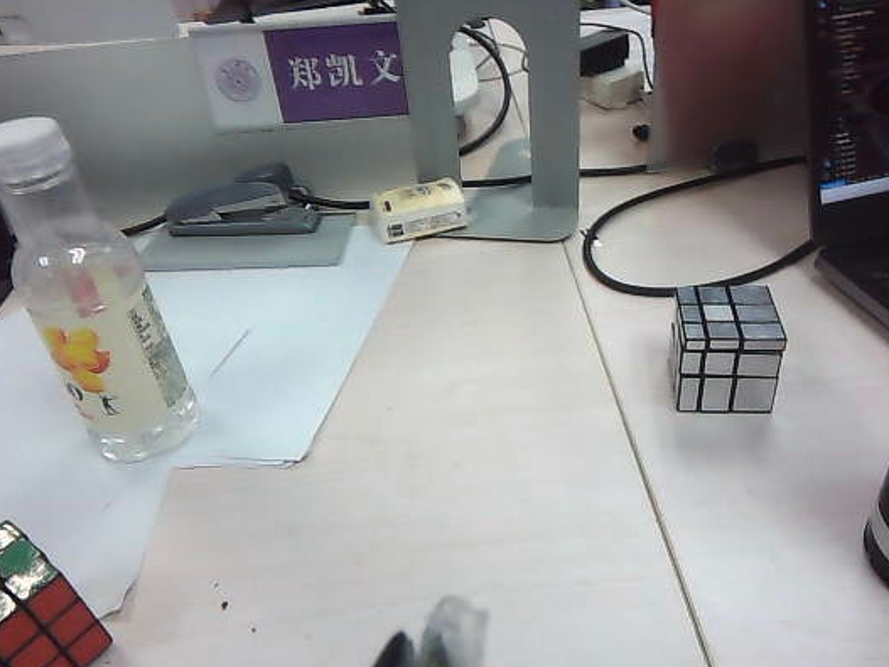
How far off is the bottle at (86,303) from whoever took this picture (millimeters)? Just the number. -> 414
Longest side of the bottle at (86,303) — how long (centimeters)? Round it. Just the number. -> 20
